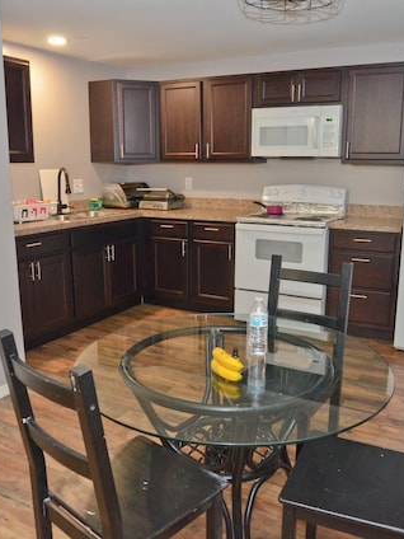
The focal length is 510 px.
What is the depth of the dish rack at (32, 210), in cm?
376.9
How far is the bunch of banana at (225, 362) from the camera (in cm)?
174.3
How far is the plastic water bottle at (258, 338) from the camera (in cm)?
185.1
